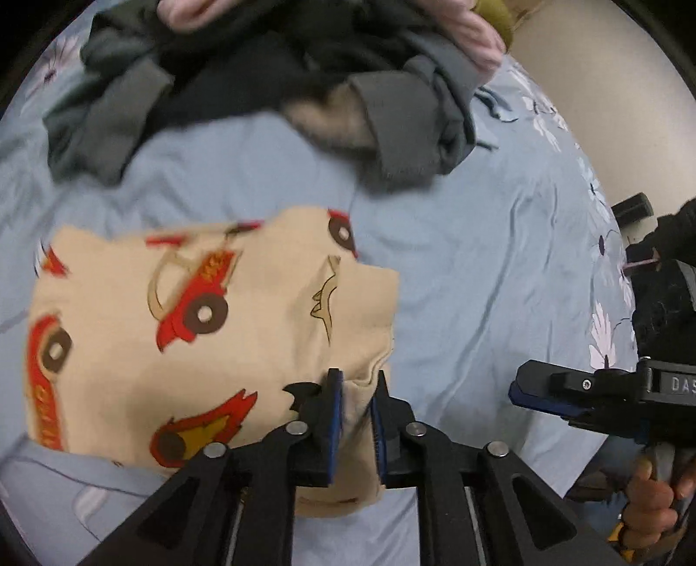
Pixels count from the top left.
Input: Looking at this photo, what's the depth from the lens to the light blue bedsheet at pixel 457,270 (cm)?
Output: Roughly 20.1 centimetres from the viewpoint.
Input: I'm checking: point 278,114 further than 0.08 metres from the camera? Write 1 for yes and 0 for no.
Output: 1
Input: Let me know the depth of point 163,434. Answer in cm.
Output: About 8.9 centimetres from the camera.
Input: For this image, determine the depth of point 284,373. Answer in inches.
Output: 4.2 inches from the camera.
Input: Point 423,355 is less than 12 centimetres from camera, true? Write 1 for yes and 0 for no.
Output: 0
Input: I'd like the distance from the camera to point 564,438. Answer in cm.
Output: Its depth is about 22.8 centimetres.
